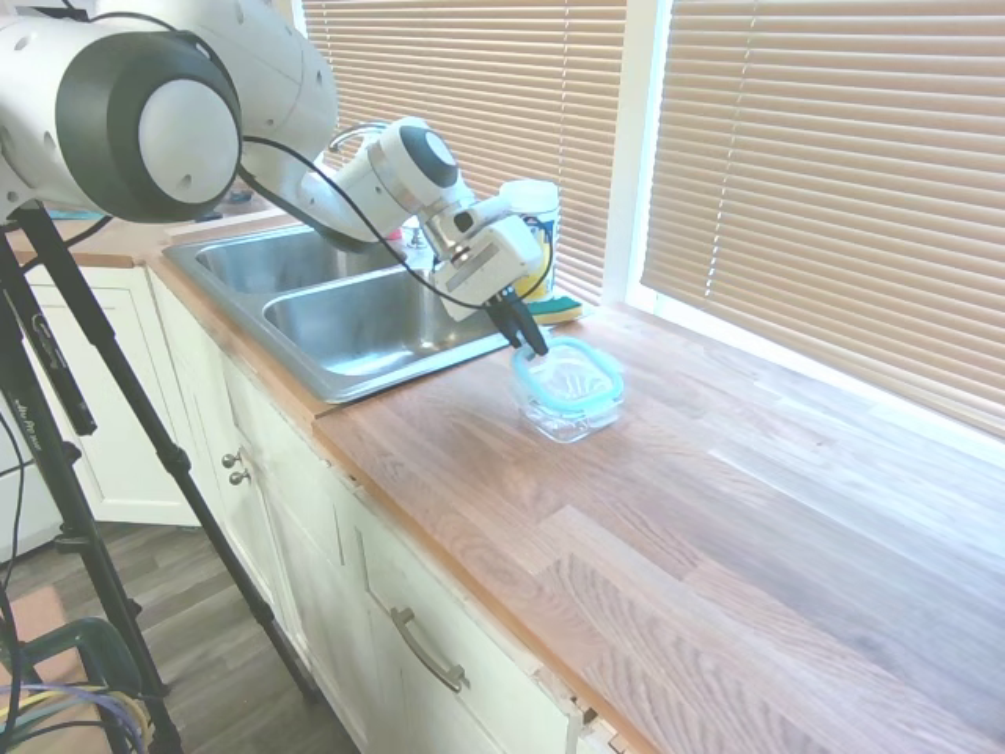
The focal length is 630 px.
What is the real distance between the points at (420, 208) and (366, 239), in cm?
7.6
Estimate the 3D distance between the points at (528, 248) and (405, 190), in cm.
15.8
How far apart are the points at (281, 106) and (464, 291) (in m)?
0.404
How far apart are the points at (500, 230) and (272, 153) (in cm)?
29.1
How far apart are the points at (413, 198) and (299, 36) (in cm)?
24.0
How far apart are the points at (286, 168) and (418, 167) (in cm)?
17.0
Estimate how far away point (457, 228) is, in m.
0.789
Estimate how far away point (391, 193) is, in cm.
72.1
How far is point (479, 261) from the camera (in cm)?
82.1
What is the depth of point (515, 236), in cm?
75.3
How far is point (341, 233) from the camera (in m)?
0.739
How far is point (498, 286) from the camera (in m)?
0.816
